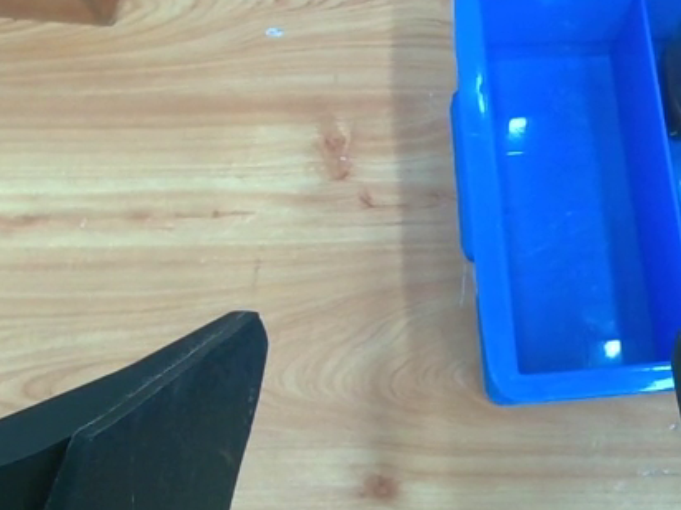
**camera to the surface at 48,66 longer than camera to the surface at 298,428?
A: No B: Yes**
B: Yes

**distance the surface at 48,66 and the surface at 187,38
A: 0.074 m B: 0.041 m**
A: 0.074 m

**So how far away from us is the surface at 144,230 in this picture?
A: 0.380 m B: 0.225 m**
A: 0.380 m

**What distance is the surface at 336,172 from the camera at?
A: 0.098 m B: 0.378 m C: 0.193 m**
B: 0.378 m

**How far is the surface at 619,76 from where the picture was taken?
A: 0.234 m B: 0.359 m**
B: 0.359 m

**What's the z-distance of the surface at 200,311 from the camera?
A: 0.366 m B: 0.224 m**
A: 0.366 m

